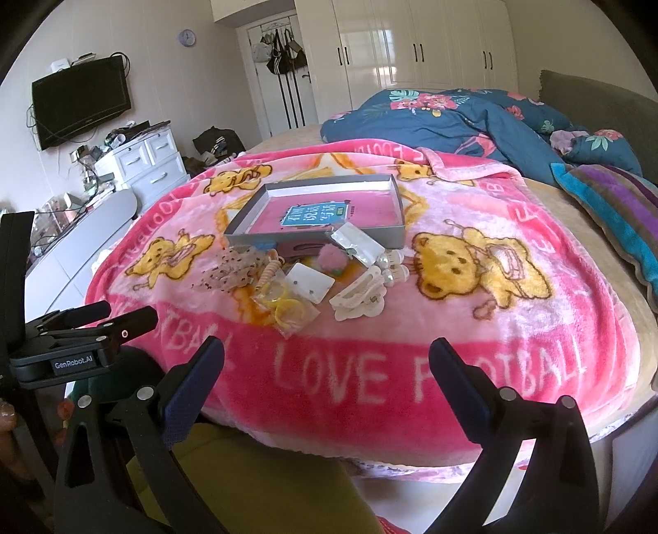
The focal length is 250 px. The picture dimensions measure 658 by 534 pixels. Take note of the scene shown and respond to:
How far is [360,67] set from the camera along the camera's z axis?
2021 millimetres

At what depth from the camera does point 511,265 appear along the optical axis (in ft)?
0.966

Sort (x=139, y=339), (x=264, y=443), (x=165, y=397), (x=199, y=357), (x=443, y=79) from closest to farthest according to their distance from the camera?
(x=165, y=397)
(x=199, y=357)
(x=264, y=443)
(x=139, y=339)
(x=443, y=79)

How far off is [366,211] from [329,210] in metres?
0.072

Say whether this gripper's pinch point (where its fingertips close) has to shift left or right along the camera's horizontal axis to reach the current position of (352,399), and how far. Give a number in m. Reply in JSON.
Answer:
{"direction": "right", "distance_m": 0.023}

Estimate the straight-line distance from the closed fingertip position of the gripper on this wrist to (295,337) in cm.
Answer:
15.6

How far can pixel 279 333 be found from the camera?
0.281 m

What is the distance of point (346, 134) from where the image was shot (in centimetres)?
80.2

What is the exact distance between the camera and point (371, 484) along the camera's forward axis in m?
0.341

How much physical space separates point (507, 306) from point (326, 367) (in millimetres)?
226

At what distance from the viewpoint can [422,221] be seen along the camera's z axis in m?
0.422

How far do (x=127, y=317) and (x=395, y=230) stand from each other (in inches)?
13.60

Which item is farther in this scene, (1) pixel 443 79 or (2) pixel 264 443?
(1) pixel 443 79

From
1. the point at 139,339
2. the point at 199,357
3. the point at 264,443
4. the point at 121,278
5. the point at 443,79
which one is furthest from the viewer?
the point at 443,79

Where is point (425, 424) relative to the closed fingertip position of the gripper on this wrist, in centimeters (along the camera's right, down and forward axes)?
(9.1, 10.8, 6.1)

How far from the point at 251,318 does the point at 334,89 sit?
2.823 m

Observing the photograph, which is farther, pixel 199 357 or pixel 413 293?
pixel 413 293

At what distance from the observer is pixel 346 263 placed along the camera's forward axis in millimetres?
338

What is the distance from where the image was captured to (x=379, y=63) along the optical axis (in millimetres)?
1955

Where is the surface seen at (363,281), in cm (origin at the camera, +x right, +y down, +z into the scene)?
(4.2, 1.3, 29.1)

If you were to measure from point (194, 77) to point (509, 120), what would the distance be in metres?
2.723

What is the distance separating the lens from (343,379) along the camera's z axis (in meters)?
0.231

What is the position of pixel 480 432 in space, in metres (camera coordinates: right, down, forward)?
(0.049, 0.052, 0.057)

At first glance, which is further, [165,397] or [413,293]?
[413,293]

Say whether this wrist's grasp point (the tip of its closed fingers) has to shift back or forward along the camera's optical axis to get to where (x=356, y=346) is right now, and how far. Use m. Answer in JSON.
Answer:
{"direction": "forward", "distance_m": 0.123}

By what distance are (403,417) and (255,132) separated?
3755 mm

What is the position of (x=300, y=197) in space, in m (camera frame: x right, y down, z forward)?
(-0.063, -0.168, 0.568)
